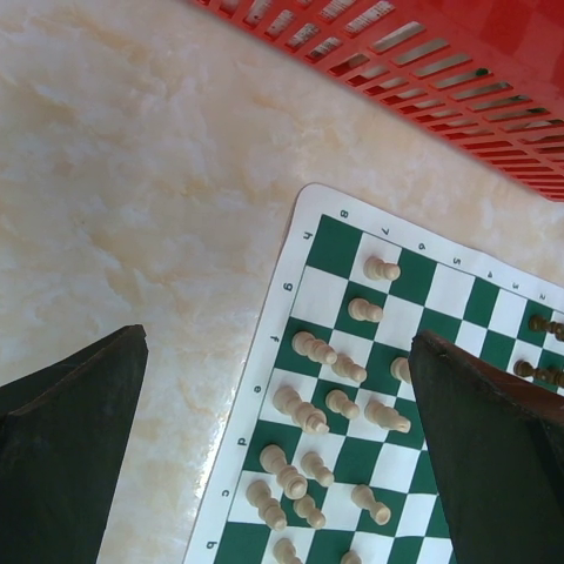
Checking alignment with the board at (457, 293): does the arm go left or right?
right
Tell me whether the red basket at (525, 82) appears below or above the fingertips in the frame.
above
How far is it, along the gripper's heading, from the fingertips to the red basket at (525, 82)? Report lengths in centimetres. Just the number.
13.8
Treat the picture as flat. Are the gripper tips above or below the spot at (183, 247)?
below
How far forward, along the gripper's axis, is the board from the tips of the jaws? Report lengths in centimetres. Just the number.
15.4
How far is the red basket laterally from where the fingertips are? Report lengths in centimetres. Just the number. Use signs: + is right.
+12.2
